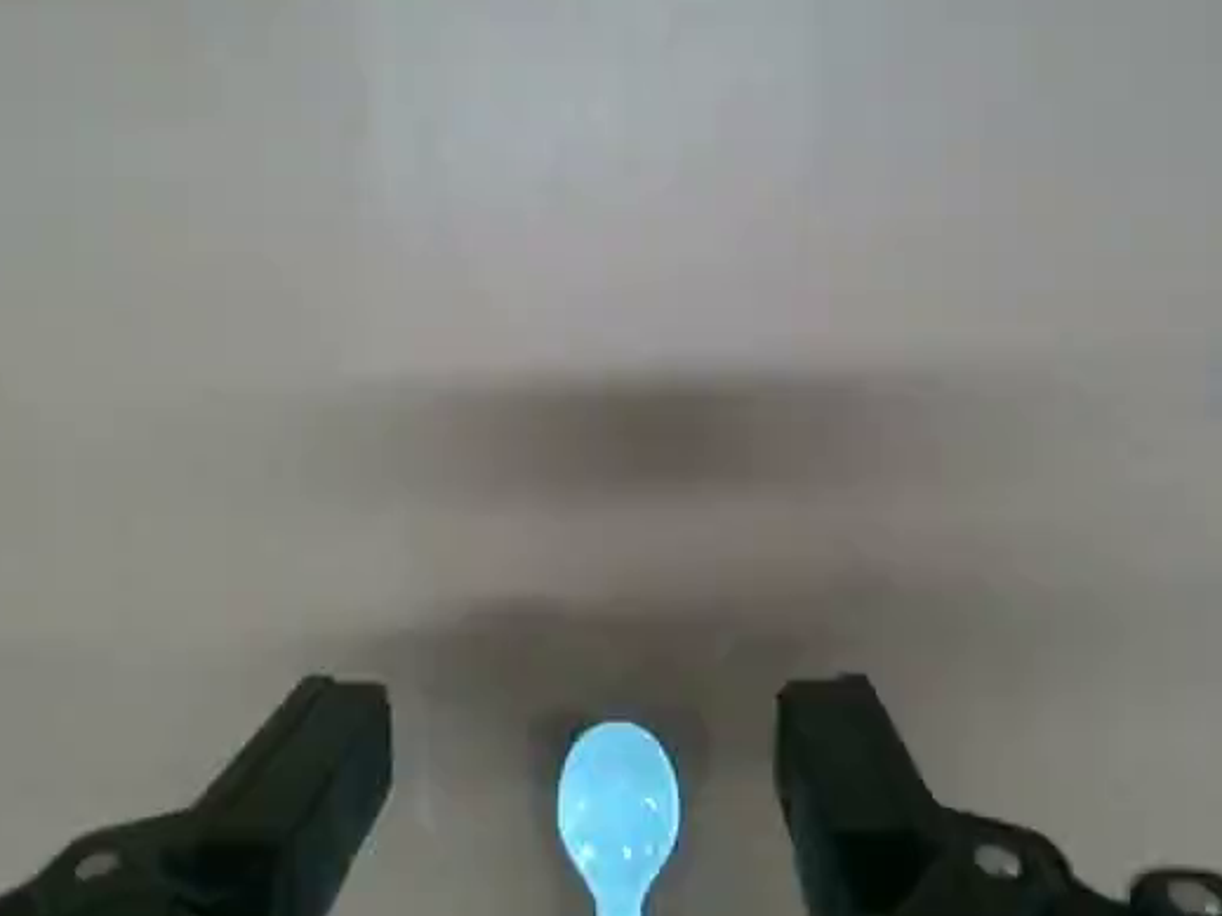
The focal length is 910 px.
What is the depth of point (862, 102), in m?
0.22
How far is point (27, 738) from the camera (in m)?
0.25
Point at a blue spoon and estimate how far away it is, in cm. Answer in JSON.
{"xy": [620, 804], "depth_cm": 24.1}
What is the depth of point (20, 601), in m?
0.24
